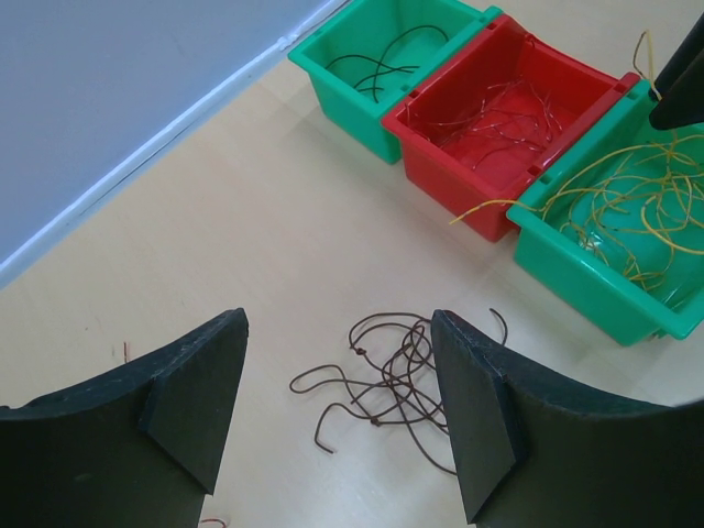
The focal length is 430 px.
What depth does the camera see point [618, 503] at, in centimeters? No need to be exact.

5

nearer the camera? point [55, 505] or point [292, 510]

point [55, 505]

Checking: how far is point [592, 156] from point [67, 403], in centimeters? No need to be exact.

32

